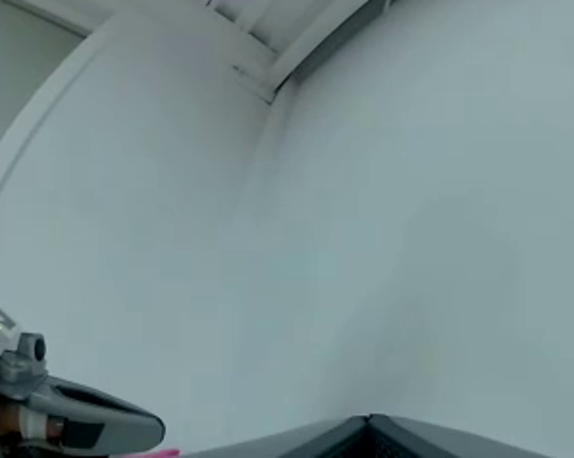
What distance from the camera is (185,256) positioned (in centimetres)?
123.7

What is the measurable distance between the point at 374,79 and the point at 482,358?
3.193 ft

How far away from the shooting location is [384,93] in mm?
867

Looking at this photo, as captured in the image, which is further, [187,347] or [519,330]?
[187,347]

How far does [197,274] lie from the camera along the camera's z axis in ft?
4.035

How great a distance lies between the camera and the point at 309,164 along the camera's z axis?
42.60 inches

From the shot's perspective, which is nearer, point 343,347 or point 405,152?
point 343,347

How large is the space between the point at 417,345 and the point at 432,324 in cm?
4.4

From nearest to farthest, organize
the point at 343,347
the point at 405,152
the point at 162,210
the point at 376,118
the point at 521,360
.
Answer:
the point at 521,360
the point at 343,347
the point at 405,152
the point at 376,118
the point at 162,210

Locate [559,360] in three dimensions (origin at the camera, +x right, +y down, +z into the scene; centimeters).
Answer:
(31.0, 14.9, 21.6)

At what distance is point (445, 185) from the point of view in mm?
496

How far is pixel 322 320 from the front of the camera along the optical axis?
641 mm

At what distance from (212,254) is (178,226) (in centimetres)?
18.8

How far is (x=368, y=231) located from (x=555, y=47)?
0.572m

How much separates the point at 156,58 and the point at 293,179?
1.060 meters

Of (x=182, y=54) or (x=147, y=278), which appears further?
(x=182, y=54)

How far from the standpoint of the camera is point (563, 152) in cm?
31.3

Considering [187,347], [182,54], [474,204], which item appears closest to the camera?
[474,204]

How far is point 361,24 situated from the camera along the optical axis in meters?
1.399

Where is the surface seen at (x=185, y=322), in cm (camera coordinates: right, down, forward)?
(-41.2, 35.4, 114.0)

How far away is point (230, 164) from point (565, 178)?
4.529 feet

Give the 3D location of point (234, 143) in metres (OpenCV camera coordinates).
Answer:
(-0.277, -0.436, 1.539)

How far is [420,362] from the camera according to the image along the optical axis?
0.384 meters
